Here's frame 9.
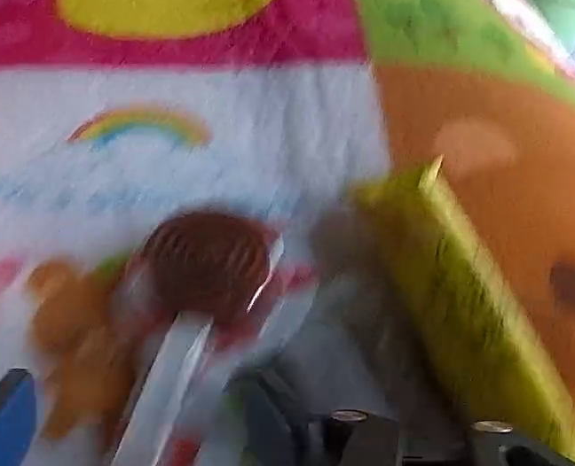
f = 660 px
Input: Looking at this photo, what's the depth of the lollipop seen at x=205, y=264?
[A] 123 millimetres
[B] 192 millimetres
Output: B
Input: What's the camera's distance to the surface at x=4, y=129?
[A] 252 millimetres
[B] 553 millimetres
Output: A
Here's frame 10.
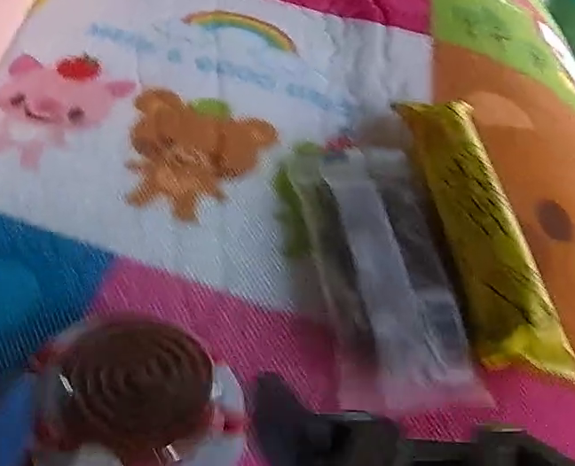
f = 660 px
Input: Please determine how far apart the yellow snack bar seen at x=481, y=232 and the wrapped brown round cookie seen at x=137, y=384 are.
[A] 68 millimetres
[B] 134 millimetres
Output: B
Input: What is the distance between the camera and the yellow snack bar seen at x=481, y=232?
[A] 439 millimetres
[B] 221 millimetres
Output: B
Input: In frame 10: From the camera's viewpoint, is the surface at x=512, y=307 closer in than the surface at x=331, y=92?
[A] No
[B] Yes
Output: B
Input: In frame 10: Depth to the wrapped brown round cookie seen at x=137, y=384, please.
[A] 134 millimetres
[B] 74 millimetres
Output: A
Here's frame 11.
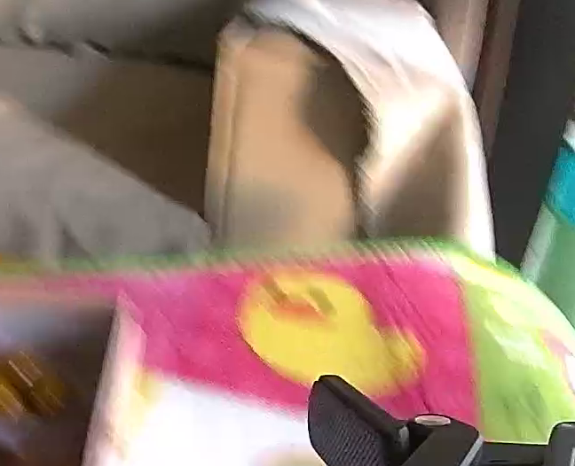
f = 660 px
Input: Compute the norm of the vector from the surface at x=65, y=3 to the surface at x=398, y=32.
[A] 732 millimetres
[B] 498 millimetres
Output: A
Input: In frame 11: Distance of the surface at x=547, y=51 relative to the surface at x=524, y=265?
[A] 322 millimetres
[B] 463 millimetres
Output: B
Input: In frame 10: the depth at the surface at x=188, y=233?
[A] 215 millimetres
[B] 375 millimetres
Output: A
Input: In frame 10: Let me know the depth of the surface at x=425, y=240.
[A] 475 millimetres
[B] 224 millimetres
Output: B
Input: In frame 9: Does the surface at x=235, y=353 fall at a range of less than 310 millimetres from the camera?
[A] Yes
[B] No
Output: A
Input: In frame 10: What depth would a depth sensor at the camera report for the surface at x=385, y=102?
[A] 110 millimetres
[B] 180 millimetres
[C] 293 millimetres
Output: C
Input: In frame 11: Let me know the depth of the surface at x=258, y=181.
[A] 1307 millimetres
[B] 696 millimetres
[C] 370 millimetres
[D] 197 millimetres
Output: B
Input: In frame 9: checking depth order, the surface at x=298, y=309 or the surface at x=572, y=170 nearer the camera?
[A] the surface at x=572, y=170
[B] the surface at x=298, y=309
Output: B
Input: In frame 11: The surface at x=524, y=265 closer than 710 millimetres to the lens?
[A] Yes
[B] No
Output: B
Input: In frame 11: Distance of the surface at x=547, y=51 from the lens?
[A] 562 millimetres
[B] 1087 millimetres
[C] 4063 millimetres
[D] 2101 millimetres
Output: B
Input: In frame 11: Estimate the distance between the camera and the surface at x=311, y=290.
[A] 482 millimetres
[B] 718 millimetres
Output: A
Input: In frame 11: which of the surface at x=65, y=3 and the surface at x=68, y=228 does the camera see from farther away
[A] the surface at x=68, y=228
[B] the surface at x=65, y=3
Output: B
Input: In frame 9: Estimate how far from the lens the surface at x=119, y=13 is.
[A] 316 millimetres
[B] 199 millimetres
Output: A
